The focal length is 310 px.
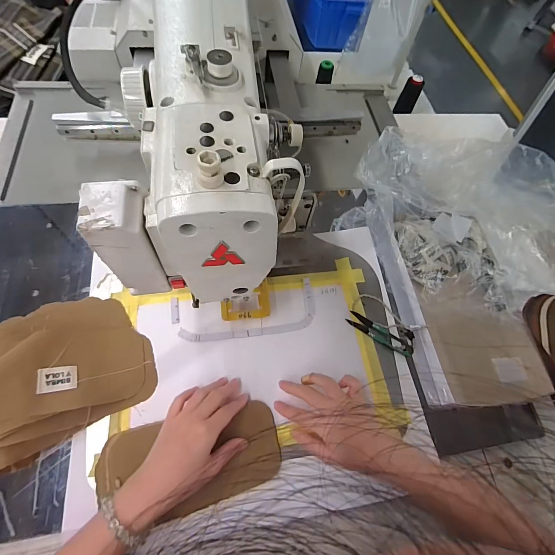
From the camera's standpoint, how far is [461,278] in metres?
0.471

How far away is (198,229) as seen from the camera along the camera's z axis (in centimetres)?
25.0

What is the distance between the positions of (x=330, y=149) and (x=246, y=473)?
2.007ft

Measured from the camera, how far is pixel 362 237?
0.544m

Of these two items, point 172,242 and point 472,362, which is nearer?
point 172,242

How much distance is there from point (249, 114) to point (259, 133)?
20 millimetres

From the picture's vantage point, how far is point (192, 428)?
361mm

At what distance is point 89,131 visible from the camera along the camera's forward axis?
555 mm

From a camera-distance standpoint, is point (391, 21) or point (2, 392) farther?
point (391, 21)

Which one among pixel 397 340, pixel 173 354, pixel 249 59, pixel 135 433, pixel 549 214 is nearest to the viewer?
pixel 249 59

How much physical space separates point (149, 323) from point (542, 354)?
571 mm

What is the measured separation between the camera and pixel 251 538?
1.267ft

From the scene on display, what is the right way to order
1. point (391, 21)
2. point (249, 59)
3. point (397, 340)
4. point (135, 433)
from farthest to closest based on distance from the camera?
point (391, 21) → point (397, 340) → point (135, 433) → point (249, 59)

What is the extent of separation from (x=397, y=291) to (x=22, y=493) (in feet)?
1.852

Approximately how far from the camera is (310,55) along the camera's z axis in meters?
1.022

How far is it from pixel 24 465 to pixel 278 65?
78.5 centimetres

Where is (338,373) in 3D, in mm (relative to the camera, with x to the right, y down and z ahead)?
(88, 137, 450)

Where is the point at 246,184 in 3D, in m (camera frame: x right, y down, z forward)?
(-0.025, -0.074, 0.250)

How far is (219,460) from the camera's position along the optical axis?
362 millimetres

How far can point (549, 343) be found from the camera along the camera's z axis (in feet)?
1.551

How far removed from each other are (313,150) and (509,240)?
0.382 m

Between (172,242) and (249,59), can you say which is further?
(249,59)

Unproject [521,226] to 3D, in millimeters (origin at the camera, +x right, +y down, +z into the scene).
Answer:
(457, -96, 590)
